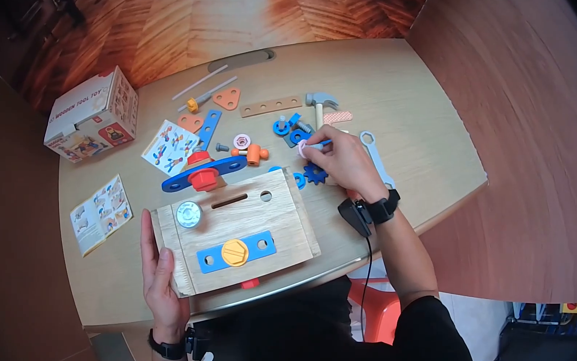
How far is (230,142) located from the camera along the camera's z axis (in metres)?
0.43

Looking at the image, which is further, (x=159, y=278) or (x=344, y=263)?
(x=344, y=263)

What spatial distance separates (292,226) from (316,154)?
0.439 ft

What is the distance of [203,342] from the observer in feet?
0.82

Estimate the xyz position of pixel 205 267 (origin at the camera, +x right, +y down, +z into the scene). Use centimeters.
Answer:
(-10.4, 10.8, 25.0)

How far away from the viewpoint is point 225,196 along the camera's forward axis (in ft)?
0.93

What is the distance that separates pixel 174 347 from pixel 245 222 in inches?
8.93

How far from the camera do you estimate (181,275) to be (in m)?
0.25

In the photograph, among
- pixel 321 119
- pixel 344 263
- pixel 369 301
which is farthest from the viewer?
pixel 369 301

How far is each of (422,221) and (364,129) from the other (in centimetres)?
24.7

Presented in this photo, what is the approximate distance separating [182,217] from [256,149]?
0.665ft

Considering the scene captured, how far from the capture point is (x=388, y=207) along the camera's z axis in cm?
30.6

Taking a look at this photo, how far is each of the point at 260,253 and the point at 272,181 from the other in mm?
96

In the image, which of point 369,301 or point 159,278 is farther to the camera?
point 369,301

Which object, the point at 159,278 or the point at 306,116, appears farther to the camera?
the point at 306,116

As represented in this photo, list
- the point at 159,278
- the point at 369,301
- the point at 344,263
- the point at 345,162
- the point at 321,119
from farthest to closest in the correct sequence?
the point at 369,301, the point at 321,119, the point at 344,263, the point at 345,162, the point at 159,278

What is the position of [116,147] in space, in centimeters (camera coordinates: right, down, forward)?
(-40.4, -8.5, 40.8)

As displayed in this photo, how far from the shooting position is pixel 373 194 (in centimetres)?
31.5

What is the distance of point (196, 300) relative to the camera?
341 millimetres

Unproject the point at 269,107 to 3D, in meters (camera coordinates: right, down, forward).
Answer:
(-0.040, -0.159, 0.470)

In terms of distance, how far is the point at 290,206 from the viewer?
0.948 feet

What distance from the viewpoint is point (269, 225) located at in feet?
0.92

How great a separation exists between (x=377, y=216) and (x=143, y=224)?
13.54 inches
